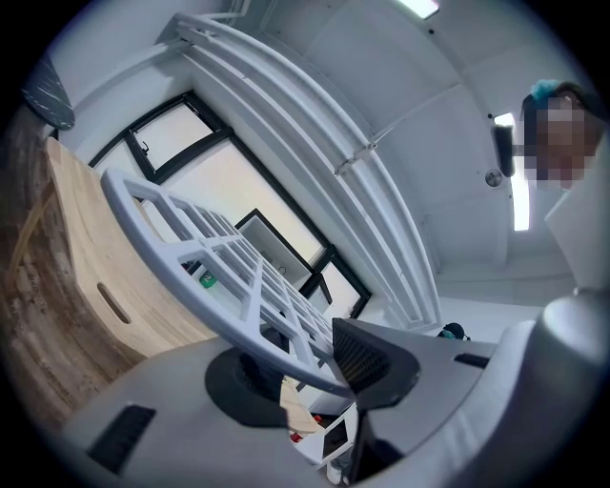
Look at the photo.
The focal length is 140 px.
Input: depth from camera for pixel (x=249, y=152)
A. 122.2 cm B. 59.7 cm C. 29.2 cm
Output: A.
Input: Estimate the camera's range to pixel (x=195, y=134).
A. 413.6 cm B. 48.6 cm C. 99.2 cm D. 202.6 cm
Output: C.
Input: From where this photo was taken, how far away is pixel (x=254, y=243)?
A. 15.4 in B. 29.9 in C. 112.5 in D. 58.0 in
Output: B.
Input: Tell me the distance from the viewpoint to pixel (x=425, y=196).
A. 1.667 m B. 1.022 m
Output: A.
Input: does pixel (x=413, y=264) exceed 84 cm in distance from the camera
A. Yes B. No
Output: A.
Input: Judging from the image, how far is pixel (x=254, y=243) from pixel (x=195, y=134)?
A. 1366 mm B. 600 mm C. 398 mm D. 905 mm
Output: A.
